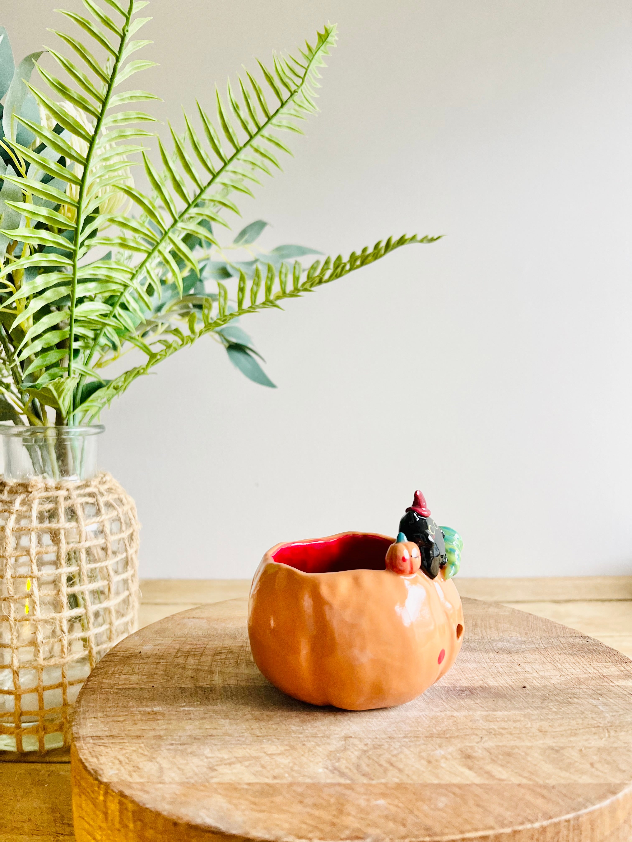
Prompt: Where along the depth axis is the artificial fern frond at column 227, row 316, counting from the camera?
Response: Roughly 555 mm.

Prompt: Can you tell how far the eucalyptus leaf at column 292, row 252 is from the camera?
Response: Roughly 691 mm from the viewpoint.

